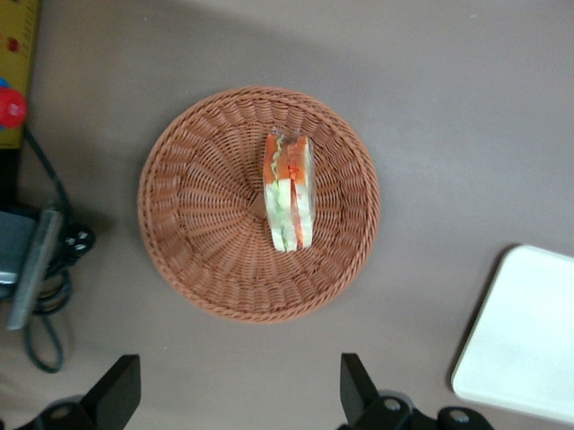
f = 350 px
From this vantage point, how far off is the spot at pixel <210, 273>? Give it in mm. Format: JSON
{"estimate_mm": 467}

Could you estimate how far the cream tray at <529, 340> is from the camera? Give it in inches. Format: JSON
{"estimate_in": 21.4}

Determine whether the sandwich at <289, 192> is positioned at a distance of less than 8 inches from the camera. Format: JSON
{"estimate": false}

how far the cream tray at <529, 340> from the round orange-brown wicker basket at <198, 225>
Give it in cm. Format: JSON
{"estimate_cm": 53.7}

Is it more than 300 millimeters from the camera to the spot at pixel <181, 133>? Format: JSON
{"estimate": true}

